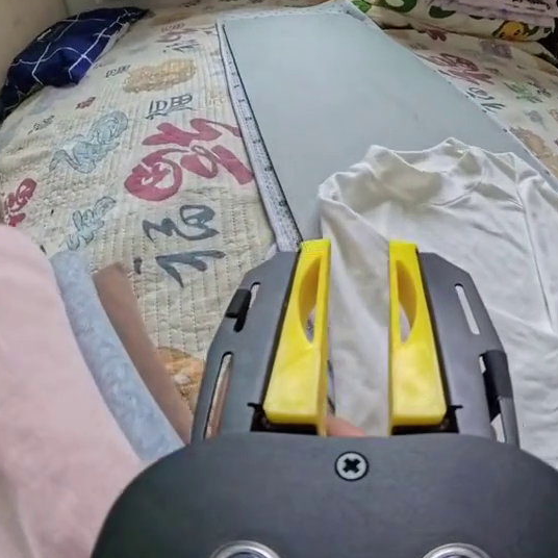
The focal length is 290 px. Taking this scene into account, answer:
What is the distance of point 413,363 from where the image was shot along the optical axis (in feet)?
0.231

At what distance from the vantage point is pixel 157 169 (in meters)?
0.439

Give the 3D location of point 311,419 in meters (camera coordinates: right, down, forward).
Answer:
(0.006, 0.033, 0.067)

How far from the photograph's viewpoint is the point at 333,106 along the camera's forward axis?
1.567ft

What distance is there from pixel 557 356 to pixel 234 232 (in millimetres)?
428

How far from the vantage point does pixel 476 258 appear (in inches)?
12.25

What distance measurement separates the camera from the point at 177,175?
430 mm

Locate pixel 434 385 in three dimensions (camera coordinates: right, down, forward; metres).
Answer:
(0.037, 0.028, 0.064)

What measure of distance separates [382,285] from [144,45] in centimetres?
111.1

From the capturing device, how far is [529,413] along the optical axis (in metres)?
0.213

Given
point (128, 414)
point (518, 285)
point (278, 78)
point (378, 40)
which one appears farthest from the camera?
point (378, 40)

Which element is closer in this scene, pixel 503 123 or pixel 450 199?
pixel 450 199

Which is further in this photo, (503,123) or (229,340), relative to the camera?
(503,123)

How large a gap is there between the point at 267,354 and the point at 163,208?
0.376 metres

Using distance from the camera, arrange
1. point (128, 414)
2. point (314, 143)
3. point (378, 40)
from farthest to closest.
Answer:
1. point (378, 40)
2. point (314, 143)
3. point (128, 414)

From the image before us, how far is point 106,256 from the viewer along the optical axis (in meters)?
0.370

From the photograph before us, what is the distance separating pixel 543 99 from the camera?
539 mm

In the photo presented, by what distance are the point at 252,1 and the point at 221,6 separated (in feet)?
0.533

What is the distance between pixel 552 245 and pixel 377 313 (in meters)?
0.294

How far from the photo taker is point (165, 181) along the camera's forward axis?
0.426 m

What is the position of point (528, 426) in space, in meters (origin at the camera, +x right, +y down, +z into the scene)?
(0.239, 0.166, 0.208)

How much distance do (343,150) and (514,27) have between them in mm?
1225

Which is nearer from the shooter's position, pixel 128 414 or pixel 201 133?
pixel 128 414
